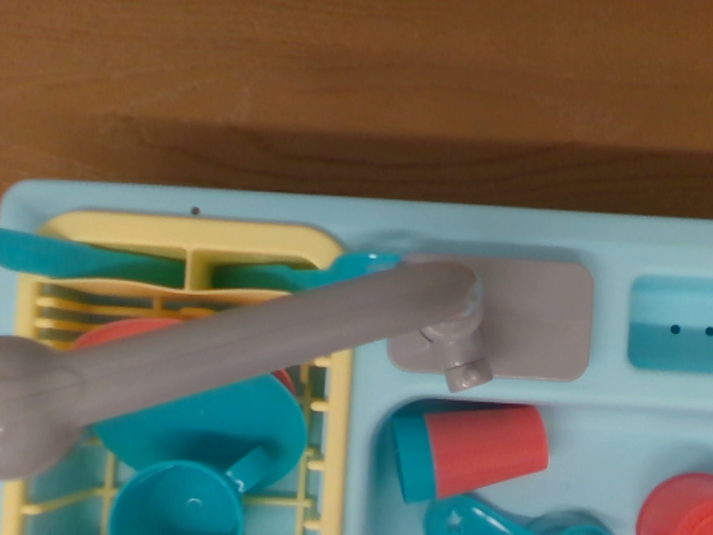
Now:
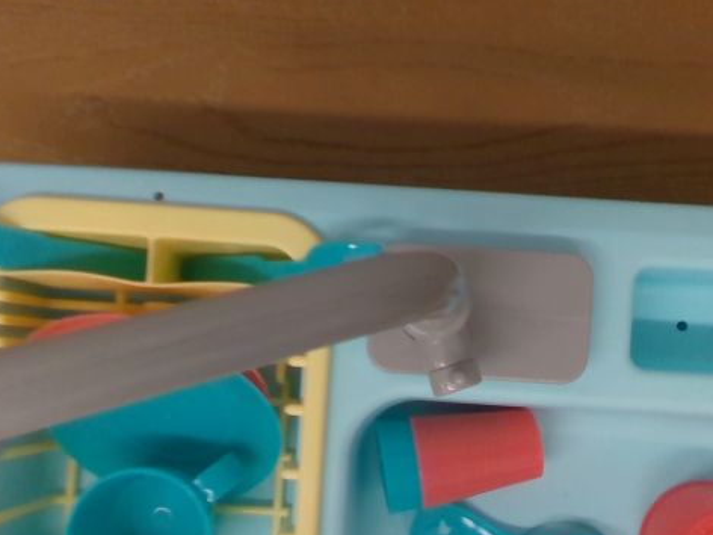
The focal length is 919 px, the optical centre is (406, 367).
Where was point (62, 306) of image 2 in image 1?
[103, 311]
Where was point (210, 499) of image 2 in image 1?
[241, 489]
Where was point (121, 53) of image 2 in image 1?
[152, 76]
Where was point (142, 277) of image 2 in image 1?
[181, 285]
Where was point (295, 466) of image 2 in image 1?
[320, 458]
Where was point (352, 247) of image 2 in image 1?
[373, 257]
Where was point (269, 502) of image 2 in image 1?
[293, 494]
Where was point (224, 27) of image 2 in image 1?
[248, 52]
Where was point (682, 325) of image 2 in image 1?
[675, 329]
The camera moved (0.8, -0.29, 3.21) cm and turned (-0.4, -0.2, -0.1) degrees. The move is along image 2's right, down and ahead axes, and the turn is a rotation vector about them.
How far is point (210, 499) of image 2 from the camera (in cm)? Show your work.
Same point in image 1: (241, 489)
Lens distortion: small
With the camera's turn undone = (241, 489) rotated by (0.4, 0.2, 0.1) degrees = (244, 482)
Disparity in x = 244 - 210 = 34 px
Pixels from centre = 244 - 406 = -162 px
Depth = (focal length * move right - pixels from centre * move ahead) / disparity = (919 * 0.8 - (-162) * 3.21) / 34 = (735.2 - (-520.02)) / 34 = 1255.22 / 34 = 36.9 cm
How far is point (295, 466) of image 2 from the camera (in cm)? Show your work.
Same point in image 1: (320, 458)
Lens distortion: small
With the camera's turn undone = (320, 458) rotated by (0.4, 0.2, 0.1) degrees = (323, 451)
Disparity in x = 323 - 295 = 28 px
Pixels from centre = 323 - 406 = -83 px
Depth = (focal length * move right - pixels from centre * move ahead) / disparity = (919 * 0.8 - (-83) * 3.21) / 28 = (735.2 - (-266.43)) / 28 = 1001.63 / 28 = 35.8 cm
